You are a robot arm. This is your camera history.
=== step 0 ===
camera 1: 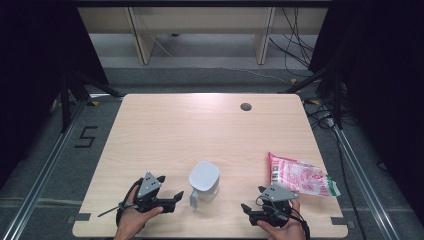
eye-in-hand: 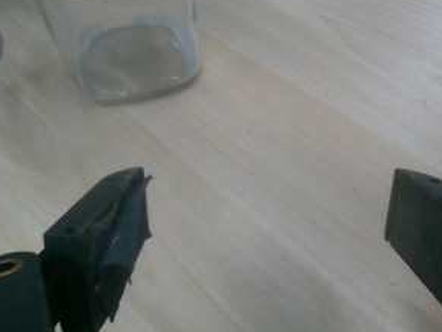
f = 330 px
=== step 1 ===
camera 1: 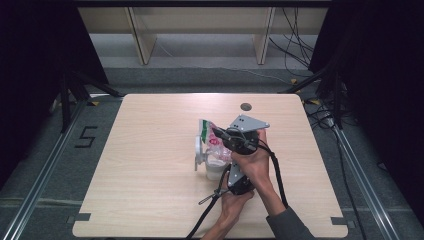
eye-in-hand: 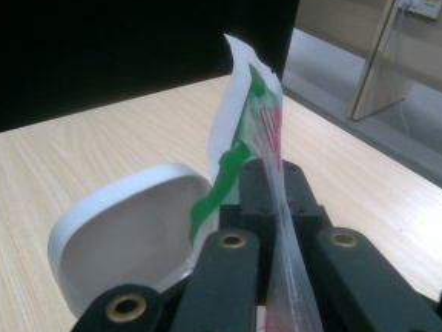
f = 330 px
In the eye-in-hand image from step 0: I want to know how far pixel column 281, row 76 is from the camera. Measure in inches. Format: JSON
{"value_in": 7.8}

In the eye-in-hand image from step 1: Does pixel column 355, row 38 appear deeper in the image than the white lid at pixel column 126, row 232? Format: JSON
{"value": true}

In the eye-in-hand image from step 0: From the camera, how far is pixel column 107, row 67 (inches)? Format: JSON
{"value_in": 8.1}

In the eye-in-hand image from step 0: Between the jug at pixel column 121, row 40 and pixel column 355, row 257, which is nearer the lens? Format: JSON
{"value": "pixel column 355, row 257"}

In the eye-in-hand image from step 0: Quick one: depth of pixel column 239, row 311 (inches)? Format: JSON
{"value_in": 5.0}

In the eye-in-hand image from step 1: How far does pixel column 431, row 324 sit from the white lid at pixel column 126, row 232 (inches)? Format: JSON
{"value_in": 4.6}

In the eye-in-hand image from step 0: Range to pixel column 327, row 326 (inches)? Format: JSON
{"value_in": 4.8}

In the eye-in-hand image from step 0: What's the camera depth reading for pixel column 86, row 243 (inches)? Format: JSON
{"value_in": 2.6}

